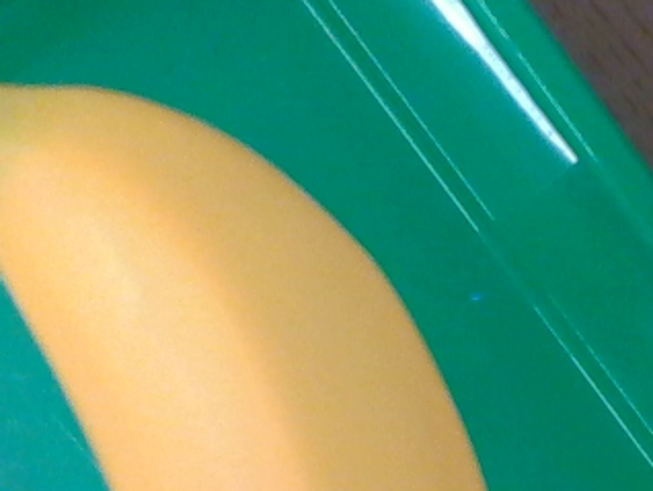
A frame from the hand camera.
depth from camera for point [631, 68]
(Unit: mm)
The scene depth at point [631, 68] is 422 millimetres.
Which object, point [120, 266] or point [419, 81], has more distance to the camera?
Between point [120, 266] and point [419, 81], the object deeper in the scene is point [419, 81].
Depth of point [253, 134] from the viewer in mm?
The distance from the camera to point [253, 134] is 426 millimetres.
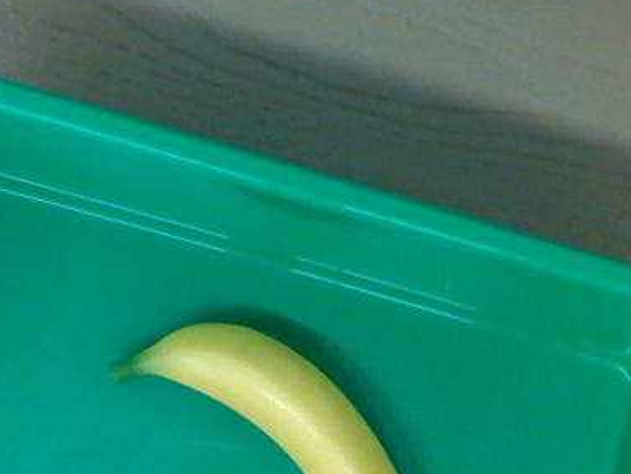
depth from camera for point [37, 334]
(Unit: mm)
The scene depth at point [37, 334] is 480 millimetres.
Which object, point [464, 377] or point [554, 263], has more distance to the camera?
Between point [464, 377] and point [554, 263], the object deeper in the scene is point [464, 377].
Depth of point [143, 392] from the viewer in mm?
The distance from the camera to point [143, 392] is 482 millimetres.
